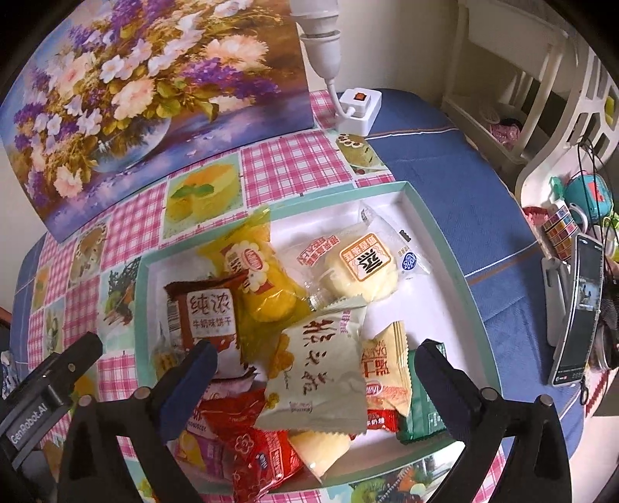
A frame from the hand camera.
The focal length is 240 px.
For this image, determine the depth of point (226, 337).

5.8 in

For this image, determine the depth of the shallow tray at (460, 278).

6.8 in

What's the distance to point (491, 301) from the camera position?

7.3 in

